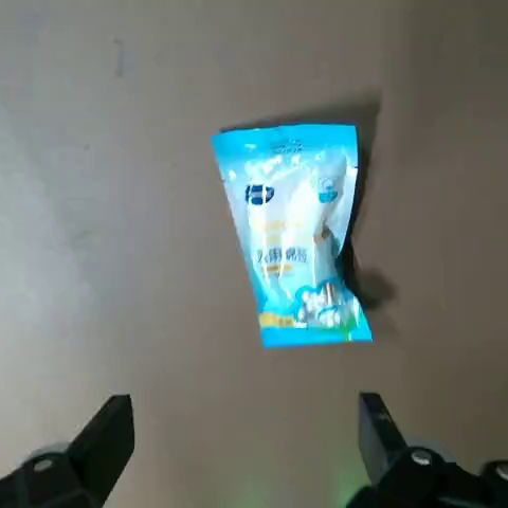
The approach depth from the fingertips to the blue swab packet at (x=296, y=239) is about 13.9 cm.
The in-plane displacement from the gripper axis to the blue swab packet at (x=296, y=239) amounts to 2.6 cm to the right and 5.0 cm up.
